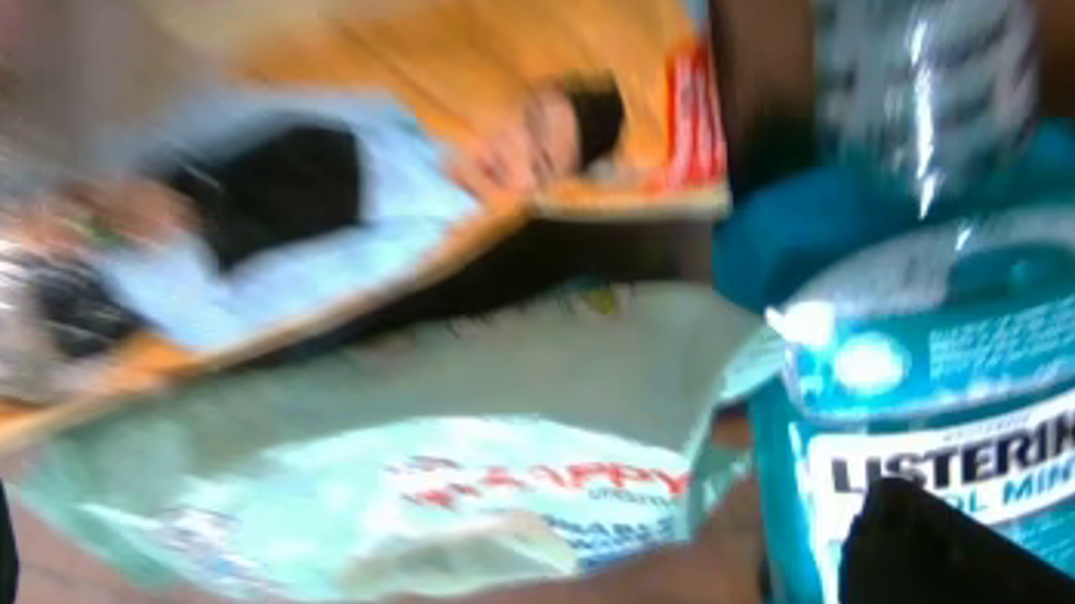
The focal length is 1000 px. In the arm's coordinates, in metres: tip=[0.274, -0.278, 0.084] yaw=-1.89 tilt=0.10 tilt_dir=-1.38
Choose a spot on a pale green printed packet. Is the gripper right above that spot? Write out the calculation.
Pale green printed packet: pixel (482, 454)
Where the gripper would land: (388, 308)
Gap right in the picture ≈ 0.014 m
Gap up in the picture ≈ -0.026 m
Picture right, in the arm's axes = (cos(yaw), sin(yaw)) = (cos(-1.89), sin(-1.89)) = (-0.314, -0.949)
Picture up, in the arm's axes = (-sin(yaw), cos(yaw)) = (0.949, -0.314)
Move = gap right × picture right + gap up × picture up = 0.014 × (-0.314, -0.949) + (-0.026) × (0.949, -0.314) = (-0.029, -0.005) m
Goal = tip + move = (0.274, -0.278) + (-0.029, -0.005) = (0.245, -0.283) m
Length of the move = √((-0.029)² + (-0.005)²) = 0.029 m
Lined up (within 0.02 m)? 0.029 ≥ 0.02, so no
